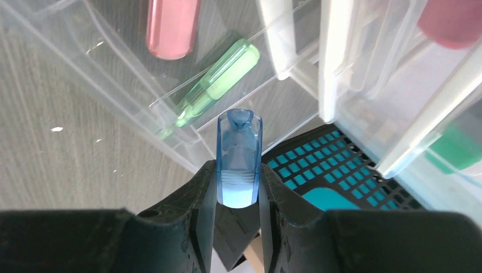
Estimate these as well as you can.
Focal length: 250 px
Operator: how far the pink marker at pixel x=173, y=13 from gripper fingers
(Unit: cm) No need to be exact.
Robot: 9 centimeters
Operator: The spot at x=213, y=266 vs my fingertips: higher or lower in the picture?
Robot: lower
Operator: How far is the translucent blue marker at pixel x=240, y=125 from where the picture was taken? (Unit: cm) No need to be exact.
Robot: 12 centimeters
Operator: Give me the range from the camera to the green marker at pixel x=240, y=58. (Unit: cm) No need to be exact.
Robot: 18 centimeters
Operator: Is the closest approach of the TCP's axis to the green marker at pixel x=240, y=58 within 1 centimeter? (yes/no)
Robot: no
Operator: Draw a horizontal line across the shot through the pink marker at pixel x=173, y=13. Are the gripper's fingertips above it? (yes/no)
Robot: no
